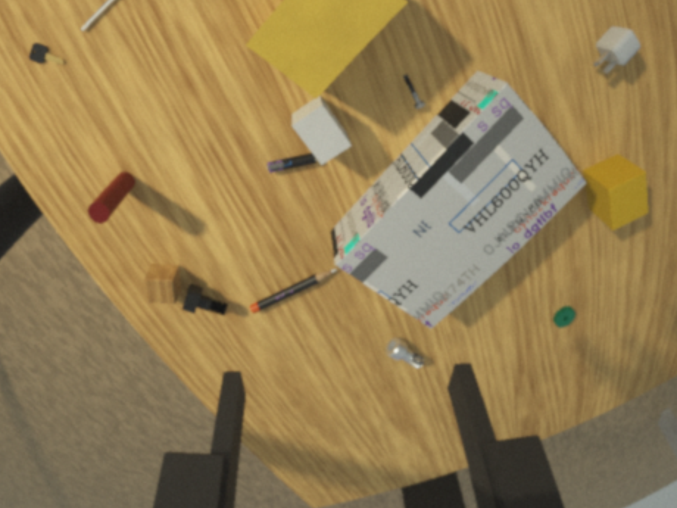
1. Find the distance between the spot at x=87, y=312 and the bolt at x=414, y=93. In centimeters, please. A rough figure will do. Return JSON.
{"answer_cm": 147}
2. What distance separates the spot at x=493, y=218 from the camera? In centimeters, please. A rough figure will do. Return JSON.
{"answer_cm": 37}
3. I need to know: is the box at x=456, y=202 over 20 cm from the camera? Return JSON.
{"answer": true}
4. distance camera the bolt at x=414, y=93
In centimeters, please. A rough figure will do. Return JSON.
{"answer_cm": 36}
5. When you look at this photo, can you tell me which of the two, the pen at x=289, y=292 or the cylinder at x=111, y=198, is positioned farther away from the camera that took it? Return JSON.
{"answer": "pen"}
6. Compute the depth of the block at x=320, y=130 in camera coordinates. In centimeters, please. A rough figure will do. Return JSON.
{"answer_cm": 34}
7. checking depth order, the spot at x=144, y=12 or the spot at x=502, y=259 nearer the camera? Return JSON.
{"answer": "spot at x=144, y=12"}
